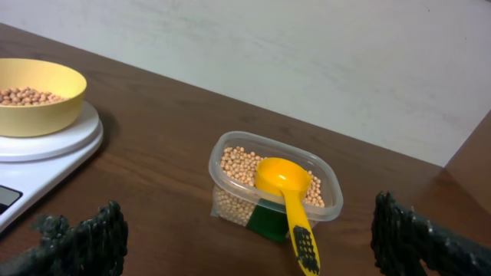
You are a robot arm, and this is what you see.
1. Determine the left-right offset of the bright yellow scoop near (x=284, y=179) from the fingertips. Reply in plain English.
Lining my fingers up with the bright yellow scoop near (x=284, y=179) takes a sideways move of 4.8 centimetres right.
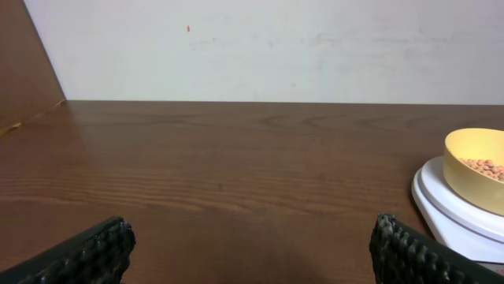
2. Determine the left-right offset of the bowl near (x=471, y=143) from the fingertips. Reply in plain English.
Lining my fingers up with the bowl near (x=471, y=143) takes a sideways move of 27.1 centimetres right.
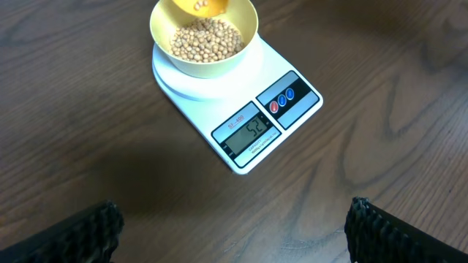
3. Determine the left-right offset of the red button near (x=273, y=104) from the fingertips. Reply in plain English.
Lining my fingers up with the red button near (x=273, y=104) takes a sideways move of 4.7 centimetres right.
